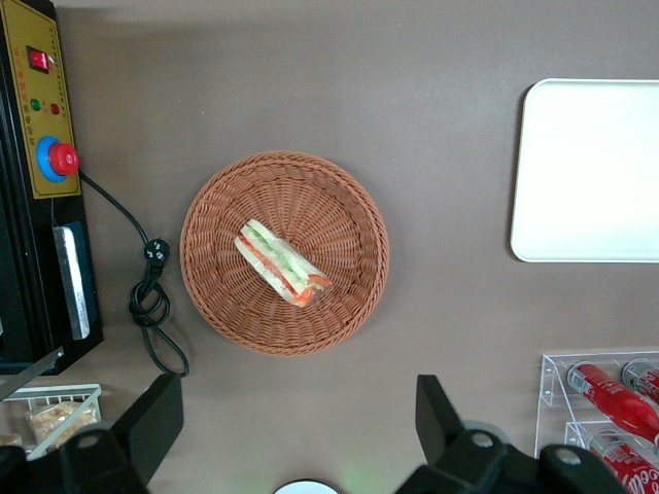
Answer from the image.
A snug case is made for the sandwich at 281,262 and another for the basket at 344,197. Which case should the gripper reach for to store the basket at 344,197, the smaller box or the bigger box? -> the bigger box
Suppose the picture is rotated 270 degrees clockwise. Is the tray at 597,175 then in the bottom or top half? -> top
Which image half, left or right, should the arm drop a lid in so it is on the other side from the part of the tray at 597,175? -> left
